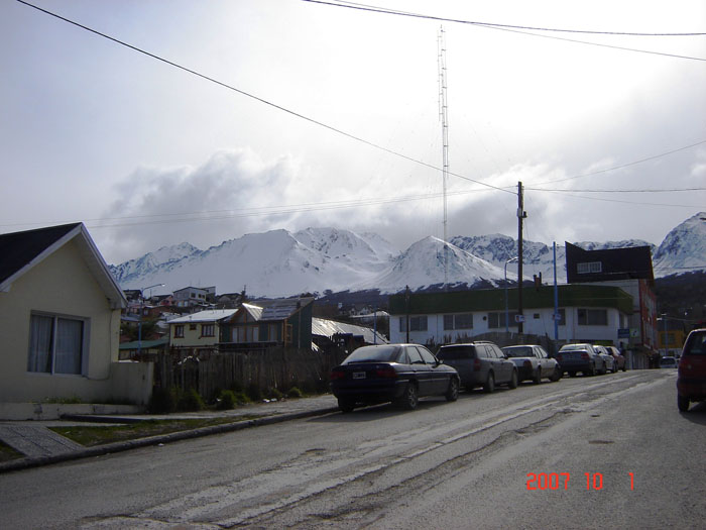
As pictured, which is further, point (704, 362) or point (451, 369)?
point (451, 369)

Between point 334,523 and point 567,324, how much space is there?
59.0 metres

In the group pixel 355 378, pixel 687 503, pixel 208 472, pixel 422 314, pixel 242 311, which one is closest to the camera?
pixel 687 503

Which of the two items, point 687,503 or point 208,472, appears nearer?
point 687,503

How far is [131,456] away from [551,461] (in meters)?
6.14

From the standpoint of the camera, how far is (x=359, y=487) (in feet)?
23.6

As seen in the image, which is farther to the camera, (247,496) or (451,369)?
(451,369)

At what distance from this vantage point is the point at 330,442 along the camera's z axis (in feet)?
34.8

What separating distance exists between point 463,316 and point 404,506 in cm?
6097

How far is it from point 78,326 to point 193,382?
318 centimetres

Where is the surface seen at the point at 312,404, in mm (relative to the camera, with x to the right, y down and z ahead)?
(-1087, 3704, 18109)

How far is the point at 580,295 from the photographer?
6112 centimetres

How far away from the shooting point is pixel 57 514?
6.53 m

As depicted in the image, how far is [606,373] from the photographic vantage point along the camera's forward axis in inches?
1416

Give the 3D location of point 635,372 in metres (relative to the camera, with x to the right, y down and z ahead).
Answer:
(15.19, 5.74, 36.53)

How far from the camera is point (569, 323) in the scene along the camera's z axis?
61.4 metres

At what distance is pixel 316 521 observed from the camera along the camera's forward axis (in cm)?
593

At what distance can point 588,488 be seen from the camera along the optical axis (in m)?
6.93

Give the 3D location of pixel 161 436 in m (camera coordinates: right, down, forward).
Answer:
(-3.32, 2.98, 11.82)

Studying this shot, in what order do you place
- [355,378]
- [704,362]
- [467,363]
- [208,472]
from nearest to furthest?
1. [208,472]
2. [704,362]
3. [355,378]
4. [467,363]

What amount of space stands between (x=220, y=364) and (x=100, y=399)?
3.24m

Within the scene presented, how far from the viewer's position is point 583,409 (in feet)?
45.7

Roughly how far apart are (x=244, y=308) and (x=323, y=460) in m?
48.7
